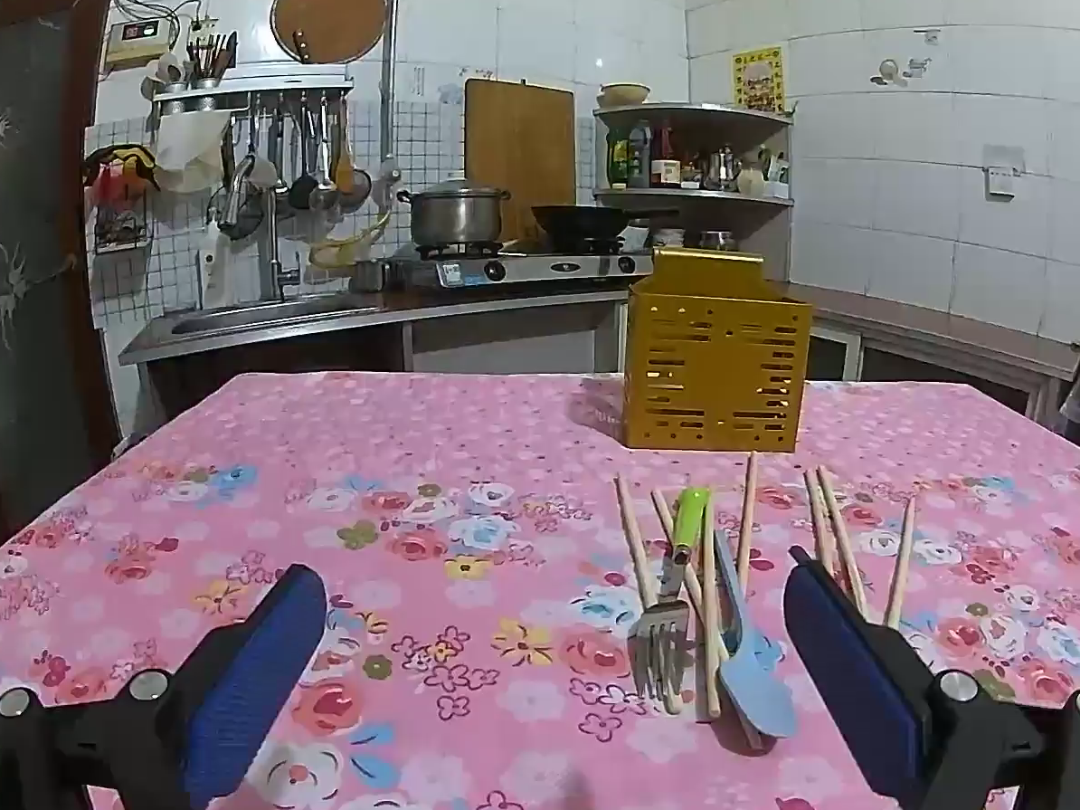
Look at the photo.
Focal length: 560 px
Measured end to end, the steel pot at pixel (453, 214) is approximately two hundred thirty-nine millimetres.
The steel pot at pixel (453, 214) is at a depth of one thousand three hundred fifty-five millimetres.
